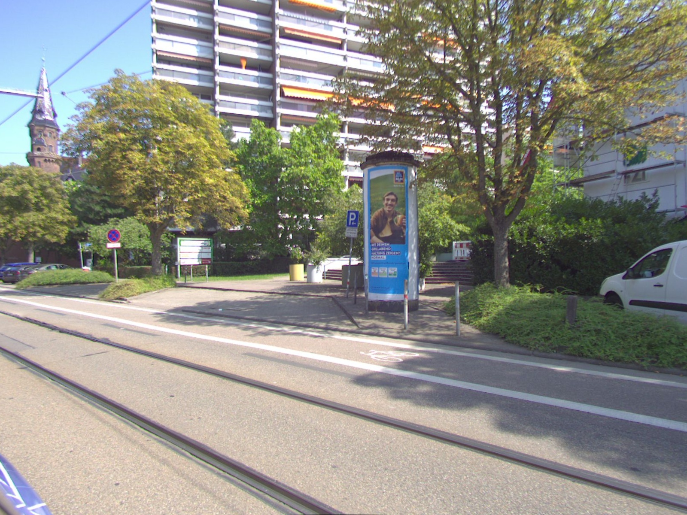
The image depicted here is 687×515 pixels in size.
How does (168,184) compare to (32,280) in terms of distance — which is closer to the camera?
(168,184)

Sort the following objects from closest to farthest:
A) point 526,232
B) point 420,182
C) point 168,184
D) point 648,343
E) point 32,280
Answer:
1. point 648,343
2. point 420,182
3. point 526,232
4. point 168,184
5. point 32,280

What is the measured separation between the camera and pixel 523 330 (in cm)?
758

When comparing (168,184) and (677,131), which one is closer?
(677,131)

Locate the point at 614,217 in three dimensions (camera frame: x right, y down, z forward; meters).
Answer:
(9.35, -1.34, 14.83)

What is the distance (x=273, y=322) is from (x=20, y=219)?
3849cm

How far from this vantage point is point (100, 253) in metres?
37.5

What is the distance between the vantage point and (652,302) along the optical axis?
8.10 metres

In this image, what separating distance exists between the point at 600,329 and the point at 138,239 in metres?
35.7

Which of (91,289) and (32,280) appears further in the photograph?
(32,280)

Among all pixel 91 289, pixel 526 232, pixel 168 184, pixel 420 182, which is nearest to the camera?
pixel 420 182

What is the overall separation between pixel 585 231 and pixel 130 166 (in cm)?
1859

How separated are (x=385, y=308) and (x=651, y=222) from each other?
8.21 m

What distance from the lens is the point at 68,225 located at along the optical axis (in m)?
43.0

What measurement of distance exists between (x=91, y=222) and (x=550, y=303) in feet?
151

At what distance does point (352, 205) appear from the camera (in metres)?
16.3

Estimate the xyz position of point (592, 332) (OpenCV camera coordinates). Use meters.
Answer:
(3.90, 1.15, 6.72)

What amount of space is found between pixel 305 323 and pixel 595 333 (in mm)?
6032

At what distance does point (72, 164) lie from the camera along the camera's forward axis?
20.8 meters

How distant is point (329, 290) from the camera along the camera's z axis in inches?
745

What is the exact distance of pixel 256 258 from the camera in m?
39.4

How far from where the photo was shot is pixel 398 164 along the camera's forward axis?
11351 millimetres

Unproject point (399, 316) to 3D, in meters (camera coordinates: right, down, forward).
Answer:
(1.42, 1.45, 10.82)
